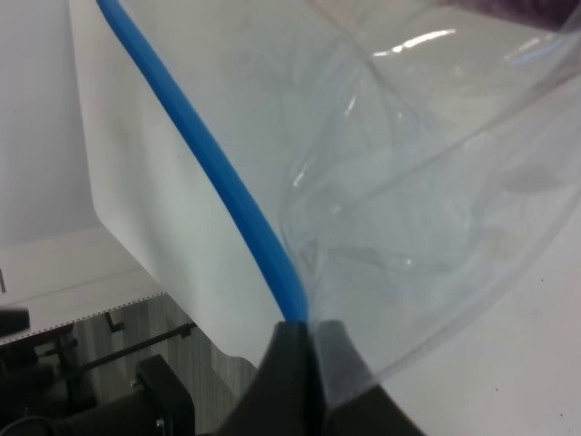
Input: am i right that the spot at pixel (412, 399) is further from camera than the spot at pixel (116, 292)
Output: Nope
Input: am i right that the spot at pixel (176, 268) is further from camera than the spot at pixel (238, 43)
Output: Yep
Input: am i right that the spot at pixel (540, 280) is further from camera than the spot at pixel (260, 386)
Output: Yep
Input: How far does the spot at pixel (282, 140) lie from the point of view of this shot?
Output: 14.4 inches
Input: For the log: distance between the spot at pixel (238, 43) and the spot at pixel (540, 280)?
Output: 9.9 inches
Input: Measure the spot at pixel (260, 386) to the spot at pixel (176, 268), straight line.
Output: 18.8 inches
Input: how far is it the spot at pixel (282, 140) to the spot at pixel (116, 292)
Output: 46.3 inches
